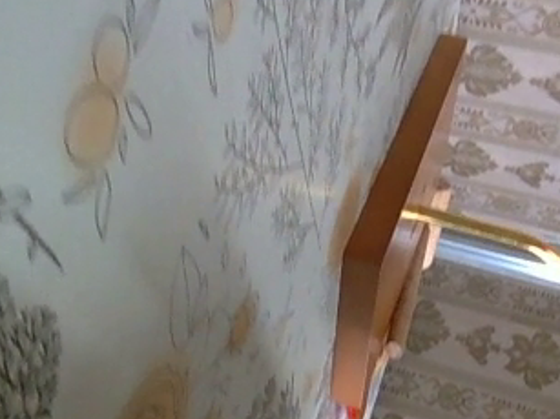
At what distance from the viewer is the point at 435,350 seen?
810 mm

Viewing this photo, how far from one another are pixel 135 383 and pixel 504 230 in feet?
1.055

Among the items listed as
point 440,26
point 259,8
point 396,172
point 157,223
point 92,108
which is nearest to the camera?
point 92,108

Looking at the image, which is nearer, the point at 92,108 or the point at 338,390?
the point at 92,108

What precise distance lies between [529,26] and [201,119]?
491mm

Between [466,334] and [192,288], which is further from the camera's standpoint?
[466,334]

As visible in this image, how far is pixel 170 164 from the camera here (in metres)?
0.124

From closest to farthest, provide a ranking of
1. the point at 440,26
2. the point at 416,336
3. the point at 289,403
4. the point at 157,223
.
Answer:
the point at 157,223 < the point at 289,403 < the point at 440,26 < the point at 416,336

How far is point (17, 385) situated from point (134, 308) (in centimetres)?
3.1

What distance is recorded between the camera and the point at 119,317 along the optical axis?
0.120 metres

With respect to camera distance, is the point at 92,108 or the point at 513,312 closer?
the point at 92,108

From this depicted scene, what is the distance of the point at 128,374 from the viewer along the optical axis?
12.9cm

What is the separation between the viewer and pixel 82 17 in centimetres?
8.9

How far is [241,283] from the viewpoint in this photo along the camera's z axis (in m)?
0.181

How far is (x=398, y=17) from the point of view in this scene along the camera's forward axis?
0.993ft

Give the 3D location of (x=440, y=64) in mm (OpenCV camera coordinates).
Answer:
(98, -88, 435)

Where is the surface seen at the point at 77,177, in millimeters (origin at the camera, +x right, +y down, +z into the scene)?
(-28, -4, 97)

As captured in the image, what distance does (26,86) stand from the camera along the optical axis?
82 millimetres

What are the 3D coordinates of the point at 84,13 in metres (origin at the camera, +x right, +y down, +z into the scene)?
(-0.024, -0.024, 0.089)

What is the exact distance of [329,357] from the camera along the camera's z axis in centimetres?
35.5

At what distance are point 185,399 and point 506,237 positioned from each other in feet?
0.964
